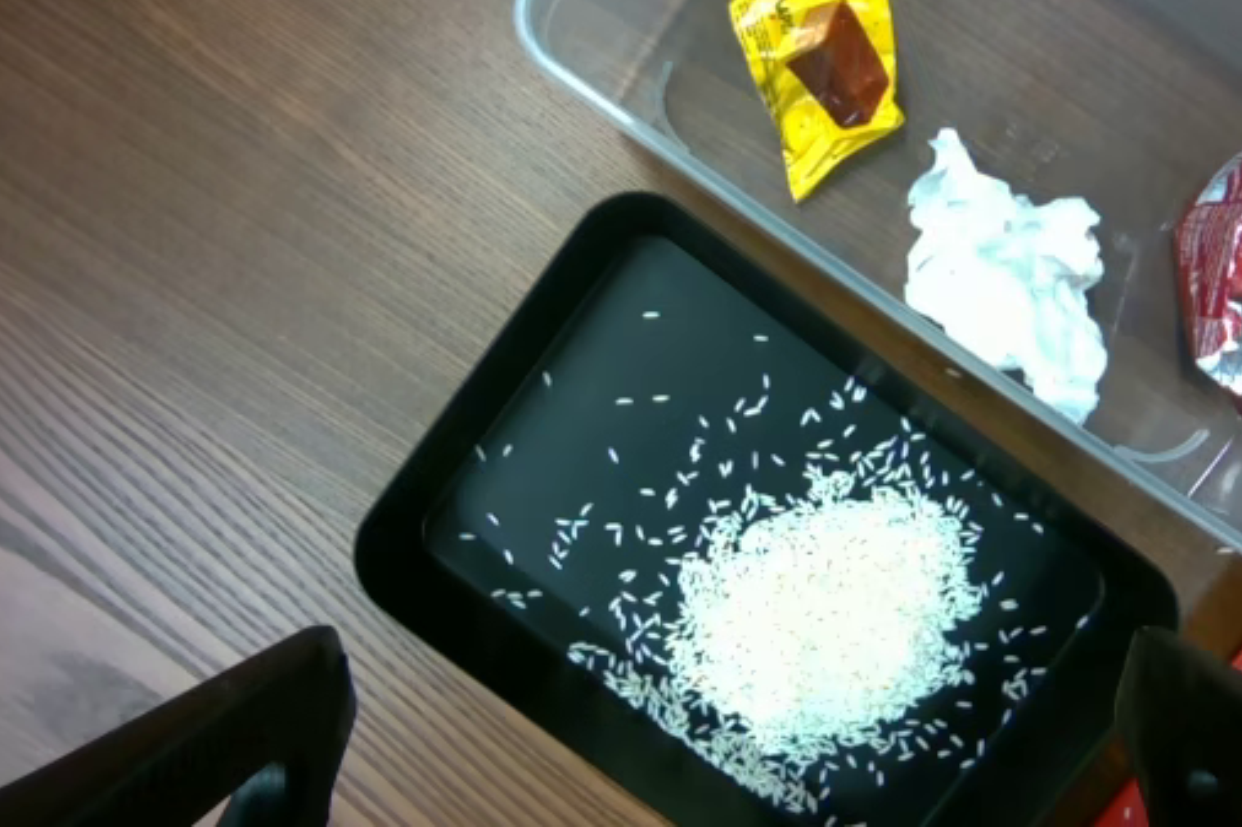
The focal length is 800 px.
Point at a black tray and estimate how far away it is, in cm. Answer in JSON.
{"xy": [509, 467], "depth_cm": 33.4}
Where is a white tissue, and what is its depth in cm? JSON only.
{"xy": [1005, 253], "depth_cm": 29.6}
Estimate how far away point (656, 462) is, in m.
0.332
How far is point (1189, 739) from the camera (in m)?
0.081
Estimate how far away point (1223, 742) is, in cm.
7.6
